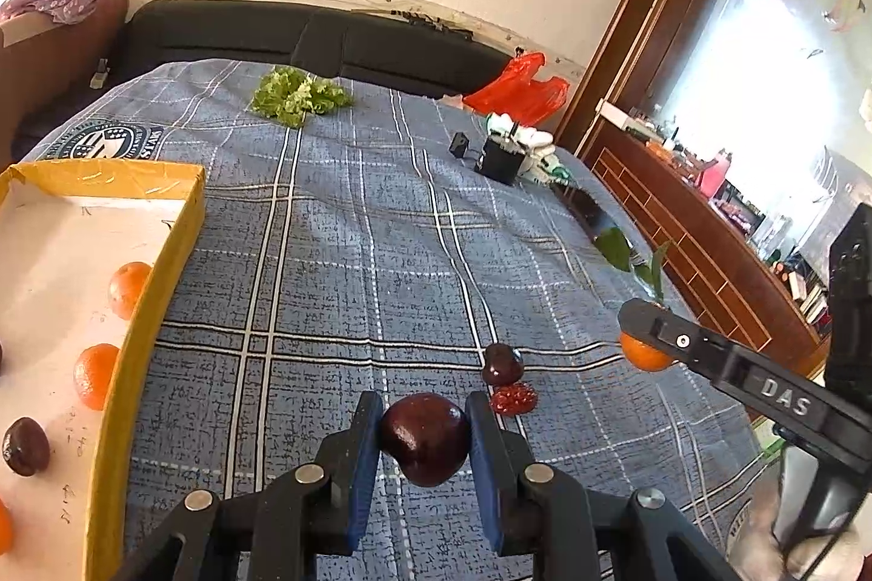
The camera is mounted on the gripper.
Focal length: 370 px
depth order the yellow-rimmed cardboard tray at pixel <142, 315> vs the red plastic bag at pixel <517, 88> - farther: the red plastic bag
depth order the dark red plum at pixel <425, 438> vs the black box at pixel <502, 158> - farther: the black box
depth order the red bumpy berry at pixel <514, 398> vs the plaid blue bedspread at pixel <329, 273> - farther: the plaid blue bedspread
distance from the dark red plum at pixel <425, 438> to the yellow-rimmed cardboard tray at pixel <142, 315>: 5.7 in
